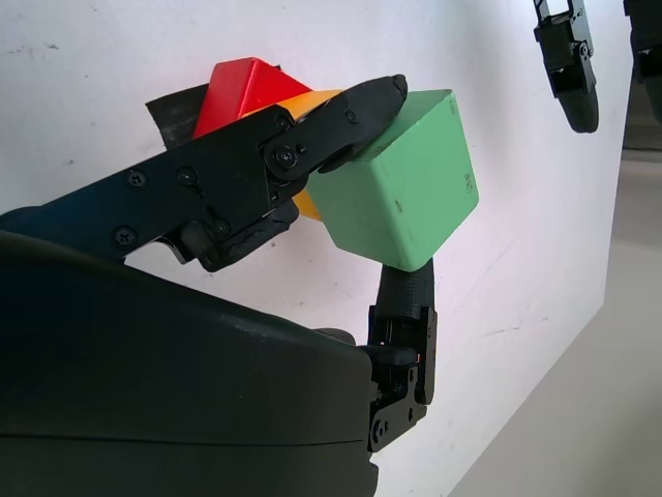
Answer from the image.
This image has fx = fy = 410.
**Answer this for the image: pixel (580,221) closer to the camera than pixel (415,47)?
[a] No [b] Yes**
a

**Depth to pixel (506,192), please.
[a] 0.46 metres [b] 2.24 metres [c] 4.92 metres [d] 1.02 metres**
a

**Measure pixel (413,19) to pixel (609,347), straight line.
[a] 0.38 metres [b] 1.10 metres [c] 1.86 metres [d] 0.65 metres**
b

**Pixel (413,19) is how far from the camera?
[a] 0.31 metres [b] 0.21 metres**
a

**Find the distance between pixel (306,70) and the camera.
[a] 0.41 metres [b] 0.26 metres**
b

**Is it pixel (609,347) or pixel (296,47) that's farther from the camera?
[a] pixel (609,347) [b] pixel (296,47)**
a

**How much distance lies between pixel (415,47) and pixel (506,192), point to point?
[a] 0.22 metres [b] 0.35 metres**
a

